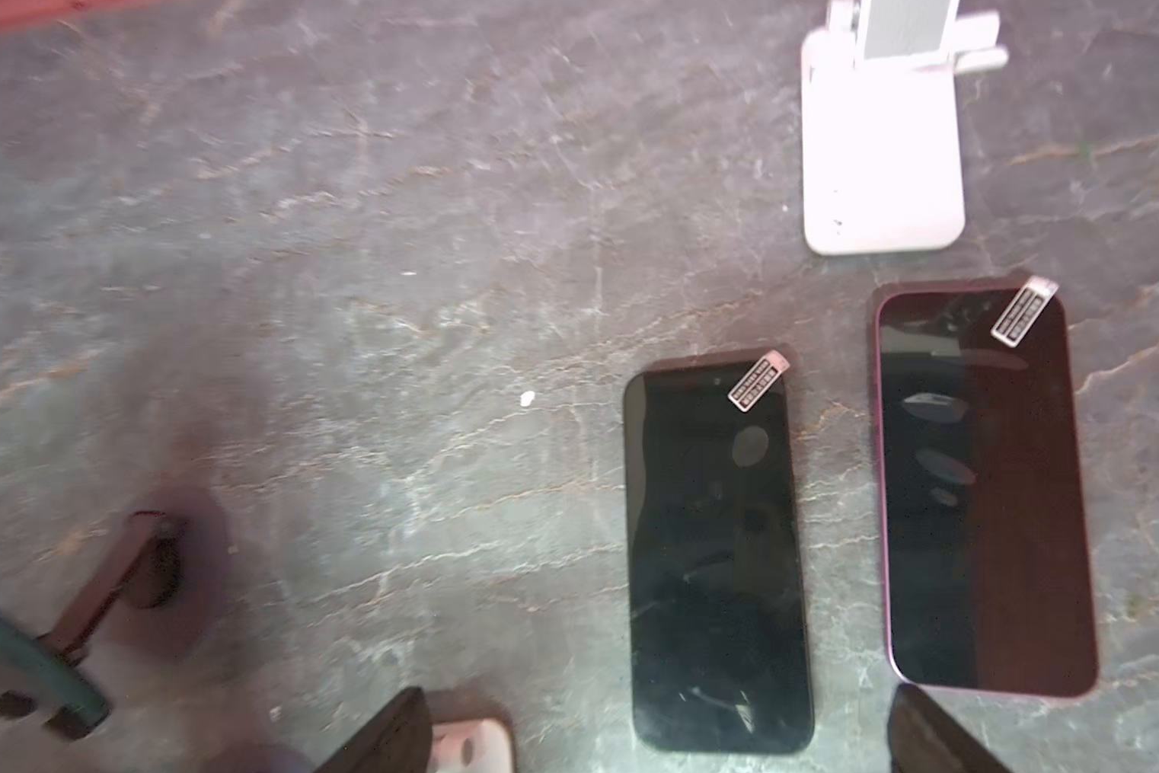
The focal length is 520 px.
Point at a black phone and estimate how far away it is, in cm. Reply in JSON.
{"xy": [718, 627], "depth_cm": 20.9}
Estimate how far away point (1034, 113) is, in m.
0.232
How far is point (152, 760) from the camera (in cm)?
24.9
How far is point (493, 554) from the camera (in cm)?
23.9
